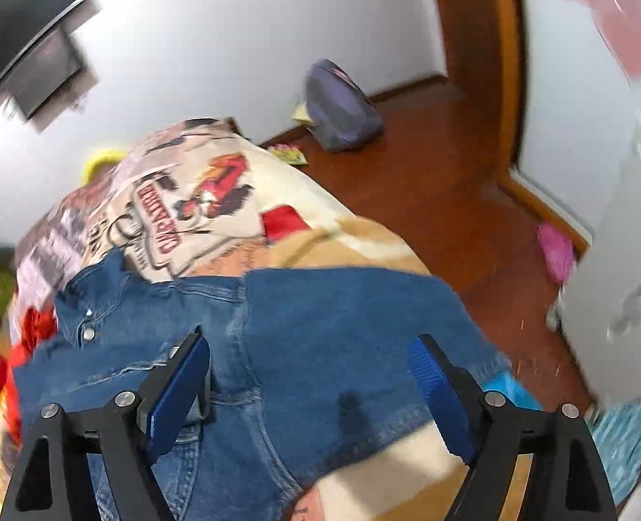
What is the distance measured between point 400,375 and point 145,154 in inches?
28.80

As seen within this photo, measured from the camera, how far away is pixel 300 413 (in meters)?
0.211

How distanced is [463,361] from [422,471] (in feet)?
0.333

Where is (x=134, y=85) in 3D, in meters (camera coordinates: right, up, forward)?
(-0.871, 0.843, 0.992)

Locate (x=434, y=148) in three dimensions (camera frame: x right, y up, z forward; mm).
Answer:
(526, 513, 1203)

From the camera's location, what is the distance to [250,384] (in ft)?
0.787

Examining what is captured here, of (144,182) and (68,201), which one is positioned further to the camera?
(68,201)

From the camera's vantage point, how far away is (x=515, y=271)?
769 mm

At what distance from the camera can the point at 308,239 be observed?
13.14 inches

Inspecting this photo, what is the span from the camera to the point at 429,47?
1.472m

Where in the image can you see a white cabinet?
(638, 258)

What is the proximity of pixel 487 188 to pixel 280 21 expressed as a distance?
4.084 feet

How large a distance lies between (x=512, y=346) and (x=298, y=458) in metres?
0.726

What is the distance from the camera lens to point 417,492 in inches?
5.96

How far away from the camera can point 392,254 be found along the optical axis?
1.027ft

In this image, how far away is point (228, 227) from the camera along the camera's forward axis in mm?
455

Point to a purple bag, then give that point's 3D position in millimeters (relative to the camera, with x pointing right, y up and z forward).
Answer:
(340, 106), at (101, 733, 1254)

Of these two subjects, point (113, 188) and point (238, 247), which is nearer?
point (238, 247)

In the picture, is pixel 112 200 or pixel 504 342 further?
pixel 504 342
